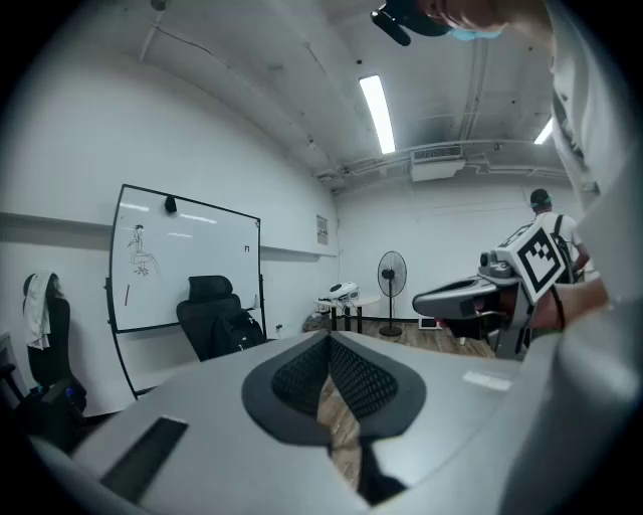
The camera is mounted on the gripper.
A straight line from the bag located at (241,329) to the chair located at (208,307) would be 0.30 meters long.
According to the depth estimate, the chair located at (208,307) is 0.87 meters from the camera.
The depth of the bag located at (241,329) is 0.84 meters.
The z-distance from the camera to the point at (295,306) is 2.31 meters.
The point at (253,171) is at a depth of 1.60 meters.
